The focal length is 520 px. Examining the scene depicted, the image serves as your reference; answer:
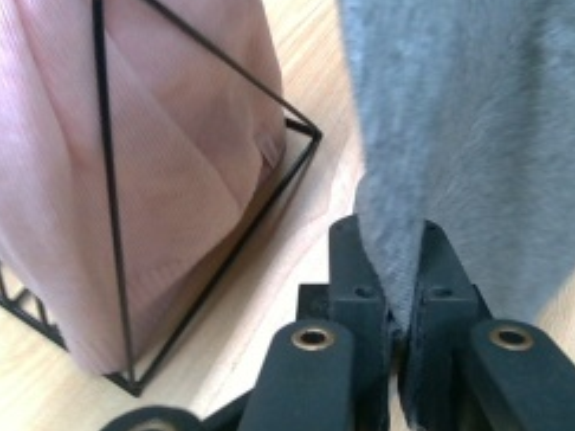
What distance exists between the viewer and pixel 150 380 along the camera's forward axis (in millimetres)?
274

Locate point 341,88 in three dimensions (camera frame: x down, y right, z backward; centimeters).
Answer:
(-8.9, 3.9, -36.0)

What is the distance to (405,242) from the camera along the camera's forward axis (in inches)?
3.43

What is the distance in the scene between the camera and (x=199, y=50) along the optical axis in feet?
0.680

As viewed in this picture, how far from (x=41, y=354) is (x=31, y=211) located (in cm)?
15.0

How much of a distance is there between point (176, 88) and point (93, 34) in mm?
45

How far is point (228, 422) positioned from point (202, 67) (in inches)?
6.70

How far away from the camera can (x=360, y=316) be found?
0.264ft

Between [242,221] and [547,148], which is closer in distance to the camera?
[547,148]

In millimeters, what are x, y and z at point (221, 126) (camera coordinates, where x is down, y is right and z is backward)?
(-40, -29, -237)

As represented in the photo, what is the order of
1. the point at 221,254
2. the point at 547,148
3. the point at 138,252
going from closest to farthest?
the point at 547,148
the point at 138,252
the point at 221,254

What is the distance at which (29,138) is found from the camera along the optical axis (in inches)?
6.21

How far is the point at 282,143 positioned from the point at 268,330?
11.9cm

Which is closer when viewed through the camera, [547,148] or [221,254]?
[547,148]

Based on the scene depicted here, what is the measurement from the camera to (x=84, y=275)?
8.11 inches

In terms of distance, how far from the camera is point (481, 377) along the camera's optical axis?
0.065m

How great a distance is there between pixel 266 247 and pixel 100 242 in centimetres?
11.5

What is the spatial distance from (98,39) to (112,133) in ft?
0.113

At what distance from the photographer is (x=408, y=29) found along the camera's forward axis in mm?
79

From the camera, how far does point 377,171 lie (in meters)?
0.085

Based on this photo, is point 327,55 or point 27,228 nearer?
point 27,228

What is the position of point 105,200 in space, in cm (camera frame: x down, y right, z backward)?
(-0.6, -6.7, -19.8)

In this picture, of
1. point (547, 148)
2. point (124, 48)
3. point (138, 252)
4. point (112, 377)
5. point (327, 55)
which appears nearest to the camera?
point (547, 148)
